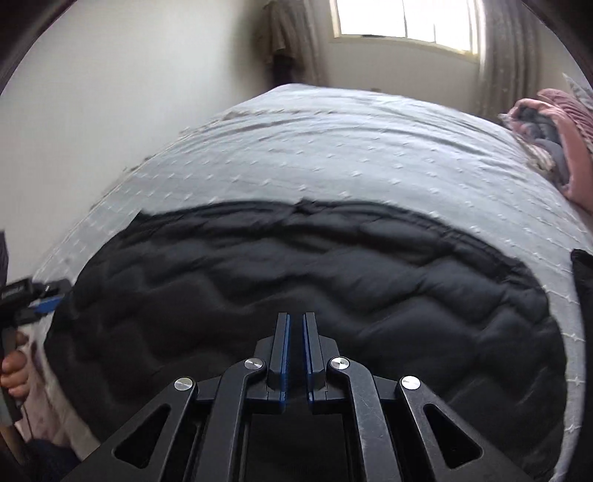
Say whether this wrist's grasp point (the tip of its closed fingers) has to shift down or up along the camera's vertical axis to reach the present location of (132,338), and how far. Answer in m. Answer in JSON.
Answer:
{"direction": "down", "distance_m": 0.032}

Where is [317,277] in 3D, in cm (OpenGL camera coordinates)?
(1.6, -1.3, -18.4)

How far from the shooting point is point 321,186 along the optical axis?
0.369 m

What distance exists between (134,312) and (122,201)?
472 mm

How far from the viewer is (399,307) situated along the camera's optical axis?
0.160m

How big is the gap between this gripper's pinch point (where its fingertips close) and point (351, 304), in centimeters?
5.3

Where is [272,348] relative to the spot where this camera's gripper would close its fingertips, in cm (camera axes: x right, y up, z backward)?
(-1.2, -0.2, 3.4)

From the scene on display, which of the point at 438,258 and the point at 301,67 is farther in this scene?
the point at 301,67

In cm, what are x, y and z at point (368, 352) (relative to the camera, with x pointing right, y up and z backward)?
(4.6, -5.9, -13.6)

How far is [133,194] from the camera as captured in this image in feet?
1.558

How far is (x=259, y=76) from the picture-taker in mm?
1640

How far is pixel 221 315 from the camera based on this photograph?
0.535 ft

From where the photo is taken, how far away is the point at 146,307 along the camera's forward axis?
0.172m

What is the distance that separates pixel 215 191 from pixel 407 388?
42.8 cm

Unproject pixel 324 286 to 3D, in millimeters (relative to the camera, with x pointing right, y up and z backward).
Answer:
(21, -20, -178)

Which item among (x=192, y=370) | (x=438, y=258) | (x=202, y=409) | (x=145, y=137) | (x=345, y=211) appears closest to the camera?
(x=202, y=409)

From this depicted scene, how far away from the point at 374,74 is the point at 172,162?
210.0cm

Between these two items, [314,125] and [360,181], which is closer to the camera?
[360,181]

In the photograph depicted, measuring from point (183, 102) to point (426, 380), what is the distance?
1.871 meters

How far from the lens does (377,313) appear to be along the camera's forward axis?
0.158 m

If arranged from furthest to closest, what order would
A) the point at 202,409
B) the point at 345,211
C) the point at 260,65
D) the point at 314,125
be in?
the point at 260,65 → the point at 314,125 → the point at 345,211 → the point at 202,409

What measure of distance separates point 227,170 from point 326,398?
1.585ft

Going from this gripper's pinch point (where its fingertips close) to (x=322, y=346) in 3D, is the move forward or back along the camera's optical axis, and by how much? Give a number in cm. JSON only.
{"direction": "back", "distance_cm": 3.4}

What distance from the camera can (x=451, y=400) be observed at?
113 mm

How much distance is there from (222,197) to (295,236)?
0.724ft

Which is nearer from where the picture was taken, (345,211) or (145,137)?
(345,211)

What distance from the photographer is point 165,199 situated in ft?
1.362
